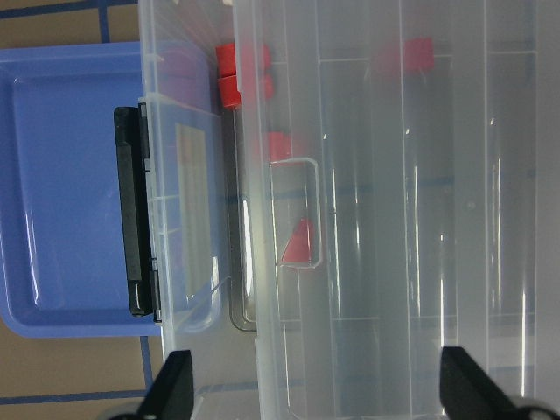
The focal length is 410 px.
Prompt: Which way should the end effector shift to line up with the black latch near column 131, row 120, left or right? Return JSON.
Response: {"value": "left"}

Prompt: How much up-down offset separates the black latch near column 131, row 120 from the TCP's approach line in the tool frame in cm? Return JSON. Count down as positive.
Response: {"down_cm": -11.1}

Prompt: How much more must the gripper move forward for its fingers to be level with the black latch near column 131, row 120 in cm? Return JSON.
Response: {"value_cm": 17.6}

